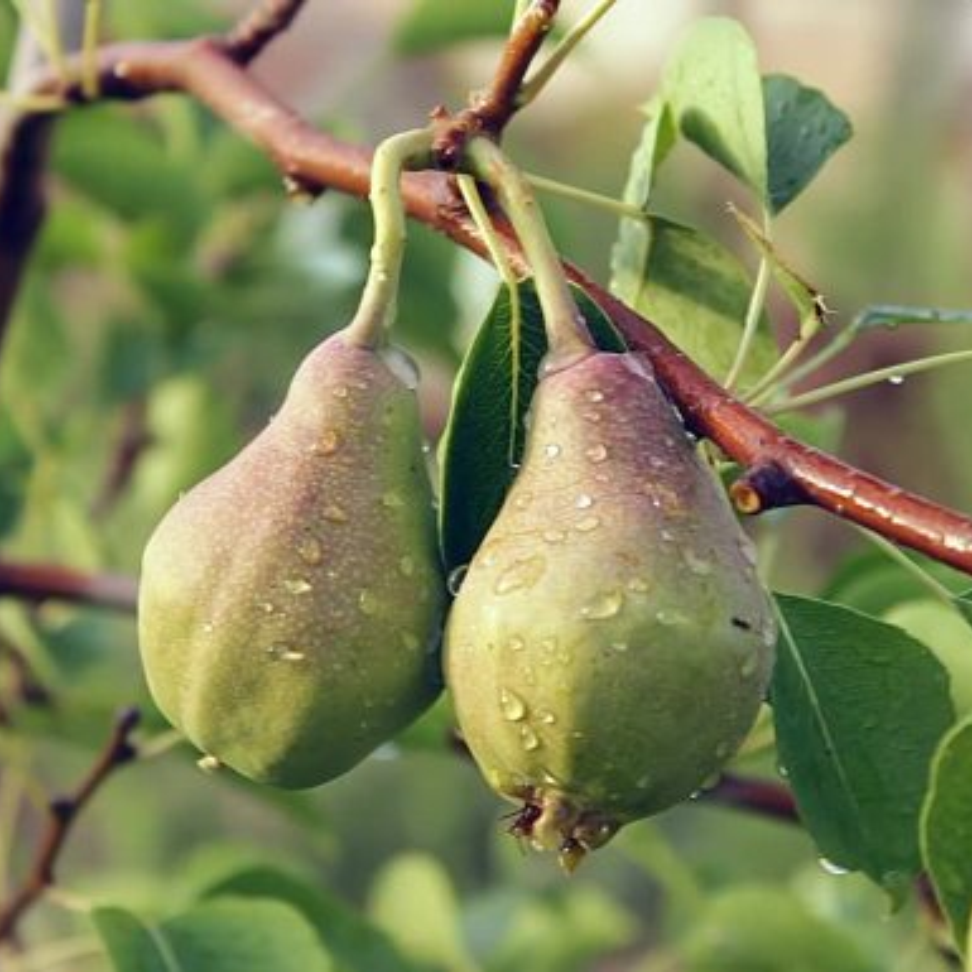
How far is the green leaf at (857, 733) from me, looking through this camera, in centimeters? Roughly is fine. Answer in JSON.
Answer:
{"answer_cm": 44}
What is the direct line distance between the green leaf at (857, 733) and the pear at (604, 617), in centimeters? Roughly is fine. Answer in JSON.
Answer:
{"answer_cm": 7}
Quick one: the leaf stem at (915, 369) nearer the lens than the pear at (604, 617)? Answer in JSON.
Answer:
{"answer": false}
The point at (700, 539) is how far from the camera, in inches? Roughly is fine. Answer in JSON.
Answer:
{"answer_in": 16}
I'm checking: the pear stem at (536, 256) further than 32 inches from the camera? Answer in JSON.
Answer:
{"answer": false}
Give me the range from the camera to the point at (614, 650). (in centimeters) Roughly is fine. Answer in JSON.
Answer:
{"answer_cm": 39}
